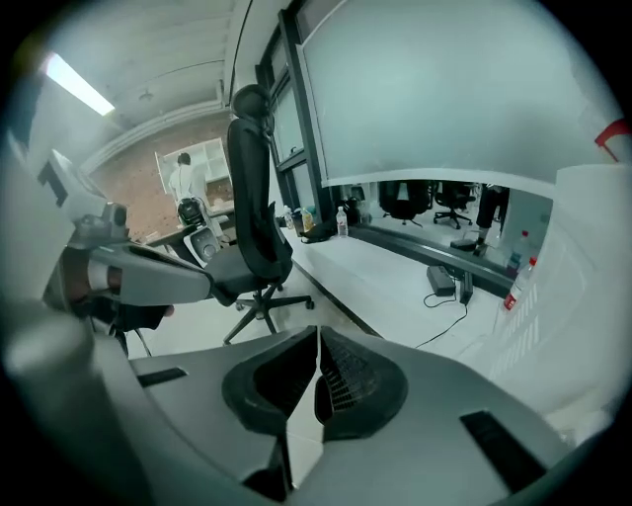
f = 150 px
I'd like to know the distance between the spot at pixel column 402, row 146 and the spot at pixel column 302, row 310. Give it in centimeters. 116.9 centimeters
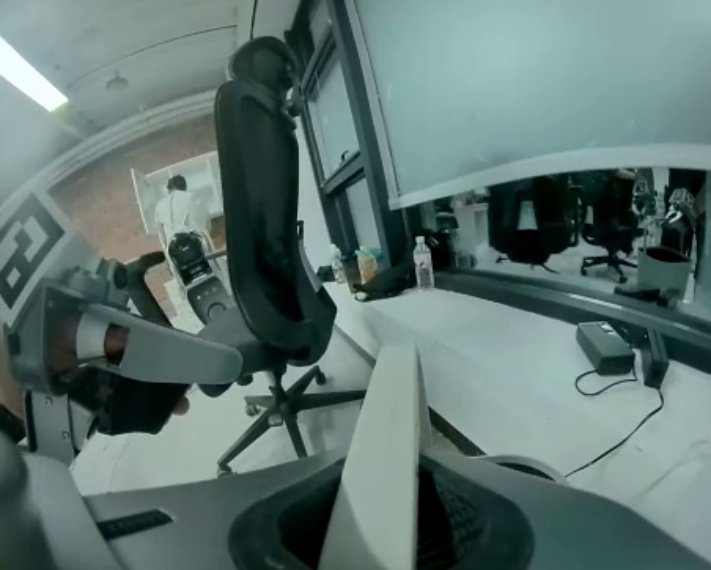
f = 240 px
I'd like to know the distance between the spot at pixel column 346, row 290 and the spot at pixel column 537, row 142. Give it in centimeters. 108.8 centimeters
